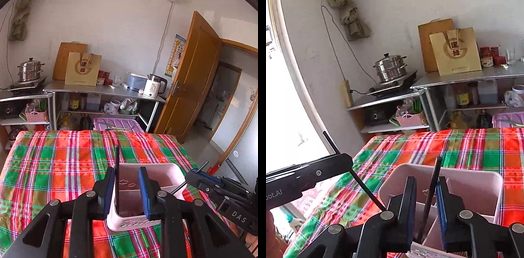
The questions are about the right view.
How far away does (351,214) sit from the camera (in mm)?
369

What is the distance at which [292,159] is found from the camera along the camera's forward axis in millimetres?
3088

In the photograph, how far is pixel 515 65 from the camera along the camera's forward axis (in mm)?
942

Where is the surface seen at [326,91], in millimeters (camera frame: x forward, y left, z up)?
(1313, 578, 313)

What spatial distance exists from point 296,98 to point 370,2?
112.0 cm

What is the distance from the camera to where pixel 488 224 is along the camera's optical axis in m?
0.06

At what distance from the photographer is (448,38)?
100.7cm

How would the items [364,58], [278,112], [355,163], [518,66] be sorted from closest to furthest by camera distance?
[355,163]
[518,66]
[364,58]
[278,112]

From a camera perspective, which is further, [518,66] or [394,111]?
[394,111]

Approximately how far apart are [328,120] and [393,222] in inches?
54.82

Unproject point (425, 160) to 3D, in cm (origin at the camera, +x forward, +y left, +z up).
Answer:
(44.8, -8.3, -8.6)

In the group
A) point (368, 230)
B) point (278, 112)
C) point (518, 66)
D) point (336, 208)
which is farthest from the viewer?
point (278, 112)

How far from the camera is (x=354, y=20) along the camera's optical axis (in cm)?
142.0

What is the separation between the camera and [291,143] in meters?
3.42

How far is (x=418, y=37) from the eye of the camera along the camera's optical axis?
135.8cm

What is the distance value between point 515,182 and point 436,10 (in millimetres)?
1430

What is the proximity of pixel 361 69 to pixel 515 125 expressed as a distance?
1.46 meters

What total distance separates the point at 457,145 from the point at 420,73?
3.958 feet

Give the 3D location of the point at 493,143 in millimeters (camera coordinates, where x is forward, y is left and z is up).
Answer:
(394, -258, -35)

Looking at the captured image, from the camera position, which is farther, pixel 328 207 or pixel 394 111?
pixel 394 111

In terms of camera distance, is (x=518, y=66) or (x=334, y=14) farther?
(x=334, y=14)

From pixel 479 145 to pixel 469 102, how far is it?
1.04 meters

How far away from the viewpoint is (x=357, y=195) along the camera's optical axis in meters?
0.42
